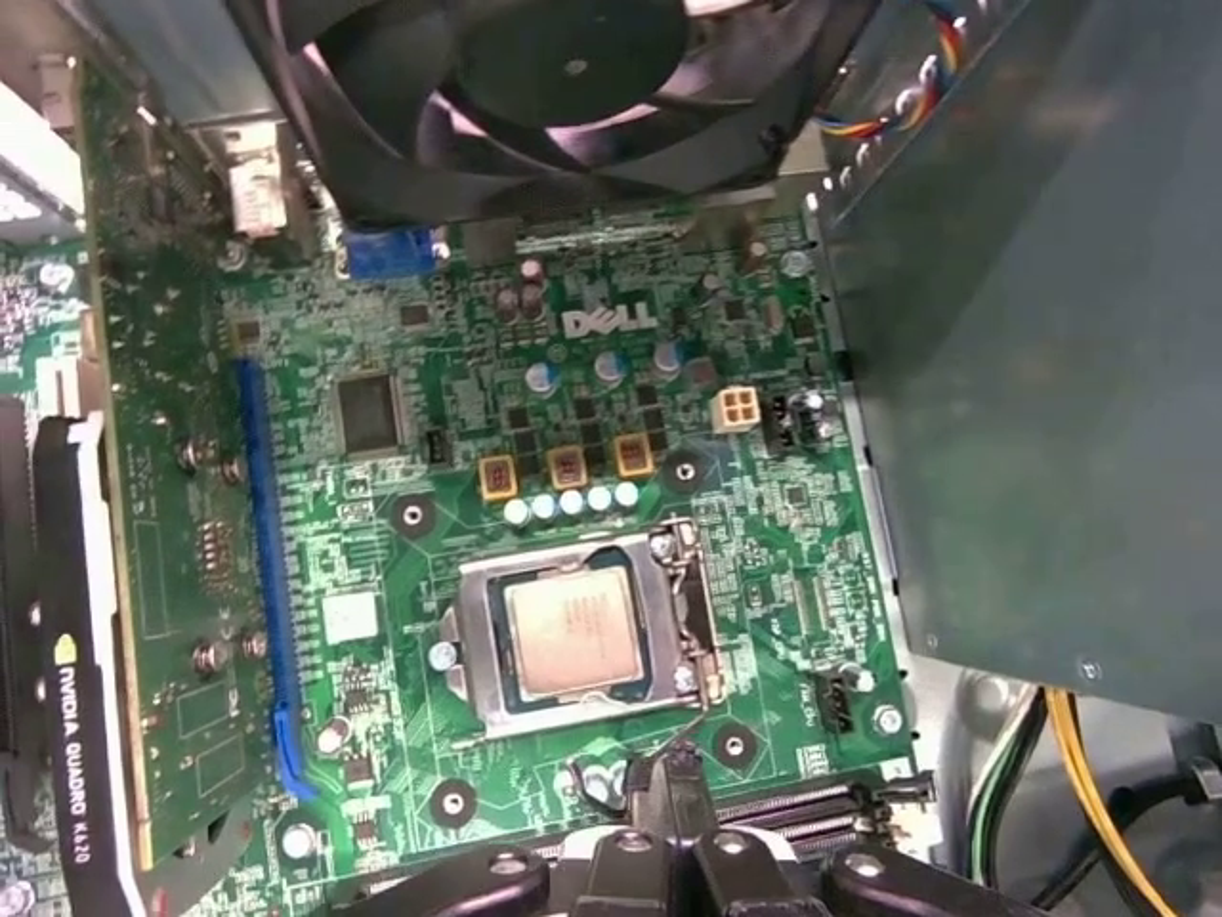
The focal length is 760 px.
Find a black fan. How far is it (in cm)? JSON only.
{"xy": [642, 128], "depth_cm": 16.1}
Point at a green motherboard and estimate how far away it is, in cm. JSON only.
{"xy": [596, 396], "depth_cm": 21.3}
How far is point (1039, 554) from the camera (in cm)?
15.7
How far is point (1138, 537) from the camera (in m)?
0.130
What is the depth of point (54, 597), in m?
0.127
